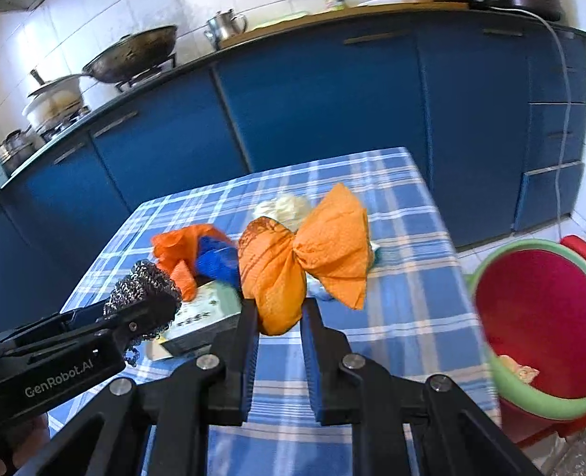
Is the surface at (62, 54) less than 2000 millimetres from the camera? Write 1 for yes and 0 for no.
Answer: 1
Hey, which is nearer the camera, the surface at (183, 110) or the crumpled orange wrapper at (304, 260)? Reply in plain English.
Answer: The nearer to the camera, of the surface at (183, 110) and the crumpled orange wrapper at (304, 260), is the crumpled orange wrapper at (304, 260).
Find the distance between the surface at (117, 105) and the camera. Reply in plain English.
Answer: Measured from the camera, the surface at (117, 105) is 552 millimetres away.
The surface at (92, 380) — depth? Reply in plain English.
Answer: The surface at (92, 380) sits 84 millimetres from the camera.
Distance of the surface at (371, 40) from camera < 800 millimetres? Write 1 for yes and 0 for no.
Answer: 1
